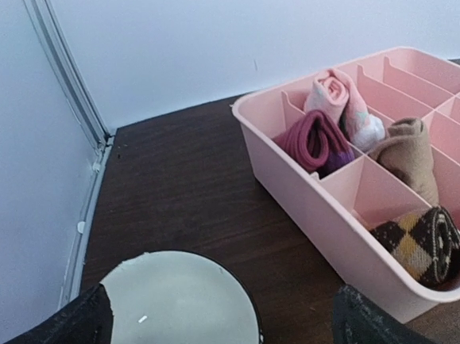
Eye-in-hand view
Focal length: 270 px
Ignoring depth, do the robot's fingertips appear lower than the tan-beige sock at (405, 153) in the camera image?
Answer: Yes.
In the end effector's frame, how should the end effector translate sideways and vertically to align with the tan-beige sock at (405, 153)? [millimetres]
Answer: You'd move 124 mm to the right and 32 mm up.
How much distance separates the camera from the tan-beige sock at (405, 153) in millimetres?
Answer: 151 mm from the camera.
